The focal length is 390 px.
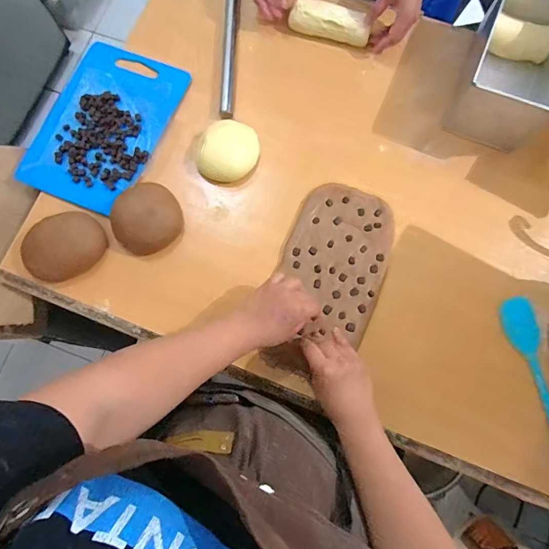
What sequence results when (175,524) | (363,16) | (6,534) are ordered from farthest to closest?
1. (363,16)
2. (175,524)
3. (6,534)

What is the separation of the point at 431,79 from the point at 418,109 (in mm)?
61

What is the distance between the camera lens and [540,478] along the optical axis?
0.56m

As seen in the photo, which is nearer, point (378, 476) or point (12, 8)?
point (378, 476)

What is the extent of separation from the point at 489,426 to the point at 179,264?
0.53 m

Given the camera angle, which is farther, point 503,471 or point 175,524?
point 503,471

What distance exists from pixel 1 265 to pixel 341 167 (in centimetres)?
57.0

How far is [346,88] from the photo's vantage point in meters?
0.69

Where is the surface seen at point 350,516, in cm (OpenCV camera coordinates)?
(6.9, 21.9, 36.1)

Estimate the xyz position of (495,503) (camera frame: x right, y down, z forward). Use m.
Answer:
(0.637, 0.660, 1.158)

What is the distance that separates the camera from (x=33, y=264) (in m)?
0.59

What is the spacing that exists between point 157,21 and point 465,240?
65.9cm

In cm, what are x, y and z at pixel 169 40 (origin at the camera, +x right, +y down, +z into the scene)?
(-18.8, -42.0, 68.5)

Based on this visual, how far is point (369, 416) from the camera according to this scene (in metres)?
0.46

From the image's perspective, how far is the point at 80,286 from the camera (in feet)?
1.99

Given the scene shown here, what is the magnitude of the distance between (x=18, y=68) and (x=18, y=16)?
17.1cm

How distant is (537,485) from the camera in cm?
55.6

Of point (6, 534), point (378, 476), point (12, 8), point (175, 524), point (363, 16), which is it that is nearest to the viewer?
point (6, 534)

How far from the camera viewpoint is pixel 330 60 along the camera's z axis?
2.287ft

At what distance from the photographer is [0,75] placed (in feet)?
4.51

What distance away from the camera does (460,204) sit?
2.112ft

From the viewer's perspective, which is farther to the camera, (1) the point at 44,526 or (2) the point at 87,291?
(2) the point at 87,291

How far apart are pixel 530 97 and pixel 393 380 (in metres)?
0.51
